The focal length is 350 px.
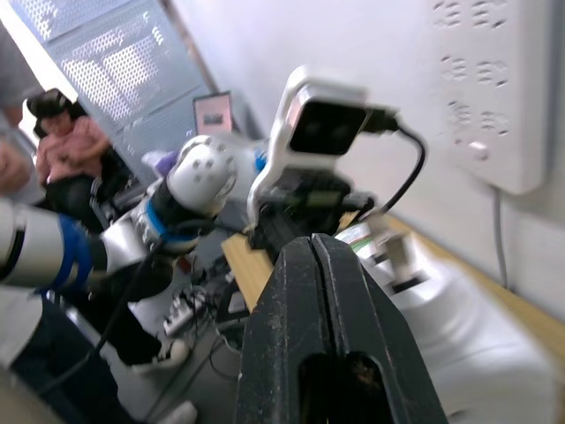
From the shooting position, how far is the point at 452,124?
0.312 meters

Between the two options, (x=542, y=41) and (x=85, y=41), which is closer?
(x=542, y=41)

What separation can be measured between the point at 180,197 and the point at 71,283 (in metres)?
0.132

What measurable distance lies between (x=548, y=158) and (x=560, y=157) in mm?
10

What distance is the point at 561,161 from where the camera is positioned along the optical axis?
26.7cm

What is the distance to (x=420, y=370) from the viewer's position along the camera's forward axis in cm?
5.9

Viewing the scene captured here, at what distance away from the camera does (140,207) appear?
0.334 m

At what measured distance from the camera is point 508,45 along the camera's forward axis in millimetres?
223

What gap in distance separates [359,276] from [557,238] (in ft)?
1.091

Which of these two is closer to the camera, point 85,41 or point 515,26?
point 515,26

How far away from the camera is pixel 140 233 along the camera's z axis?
0.333 metres

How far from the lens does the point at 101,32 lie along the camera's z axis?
1205mm

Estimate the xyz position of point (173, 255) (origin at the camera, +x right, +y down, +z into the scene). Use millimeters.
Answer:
(-112, 48, 352)

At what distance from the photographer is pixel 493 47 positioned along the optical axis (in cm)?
23.4

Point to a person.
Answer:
[65, 132]

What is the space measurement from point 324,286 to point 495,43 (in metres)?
0.246

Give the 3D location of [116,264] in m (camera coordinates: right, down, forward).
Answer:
(-0.162, 0.054, 0.333)

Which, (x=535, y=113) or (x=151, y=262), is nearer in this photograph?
(x=535, y=113)
